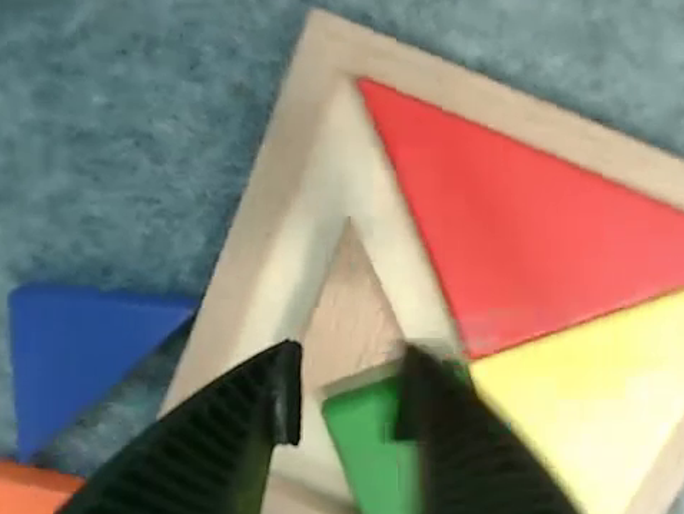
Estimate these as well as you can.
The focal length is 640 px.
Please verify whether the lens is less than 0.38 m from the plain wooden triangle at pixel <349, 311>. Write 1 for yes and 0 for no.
1
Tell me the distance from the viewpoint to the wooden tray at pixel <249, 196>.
0.15 m
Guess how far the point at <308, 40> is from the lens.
0.14 m
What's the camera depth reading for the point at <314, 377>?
0.16 m
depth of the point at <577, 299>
0.15 m
